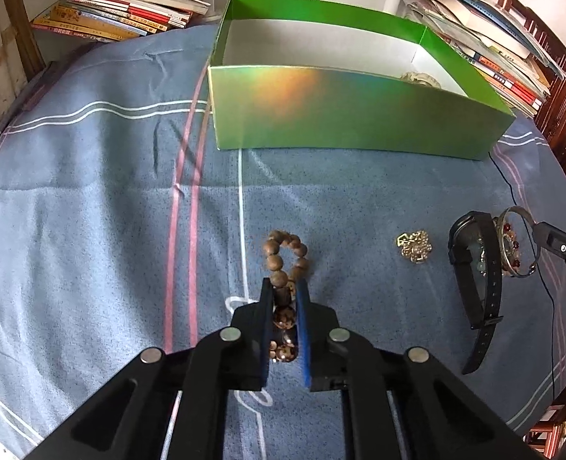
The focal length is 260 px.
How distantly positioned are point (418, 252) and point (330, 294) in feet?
0.212

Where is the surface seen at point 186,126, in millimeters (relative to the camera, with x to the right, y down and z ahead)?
(-83, -88, 196)

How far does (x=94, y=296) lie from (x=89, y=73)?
325 millimetres

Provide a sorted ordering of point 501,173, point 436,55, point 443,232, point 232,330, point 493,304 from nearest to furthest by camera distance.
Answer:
point 232,330 → point 493,304 → point 443,232 → point 501,173 → point 436,55

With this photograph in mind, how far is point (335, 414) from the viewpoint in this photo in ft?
0.378

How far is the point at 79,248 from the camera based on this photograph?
0.140m

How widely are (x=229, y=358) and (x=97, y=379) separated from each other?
0.372 feet

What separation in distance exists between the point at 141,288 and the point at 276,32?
318mm

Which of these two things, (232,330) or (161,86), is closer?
(232,330)

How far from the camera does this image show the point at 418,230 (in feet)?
0.567

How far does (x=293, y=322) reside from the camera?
0.380 feet

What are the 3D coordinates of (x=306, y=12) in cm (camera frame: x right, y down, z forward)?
(2.9, -26.7, 23.3)

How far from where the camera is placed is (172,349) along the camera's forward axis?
12.3cm

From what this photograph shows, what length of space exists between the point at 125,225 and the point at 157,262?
1.49 inches

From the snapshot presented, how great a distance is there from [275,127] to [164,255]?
11.4 centimetres

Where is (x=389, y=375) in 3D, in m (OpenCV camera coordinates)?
(0.033, 0.046, 0.067)

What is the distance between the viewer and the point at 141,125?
194 mm

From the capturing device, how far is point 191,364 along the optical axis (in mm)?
64

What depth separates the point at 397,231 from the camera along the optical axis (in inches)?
6.71

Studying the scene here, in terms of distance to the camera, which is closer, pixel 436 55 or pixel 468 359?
pixel 468 359

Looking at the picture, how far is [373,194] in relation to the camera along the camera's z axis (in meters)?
0.182

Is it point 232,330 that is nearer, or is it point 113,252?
point 232,330

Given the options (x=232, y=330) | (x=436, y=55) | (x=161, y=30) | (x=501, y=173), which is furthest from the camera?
(x=161, y=30)
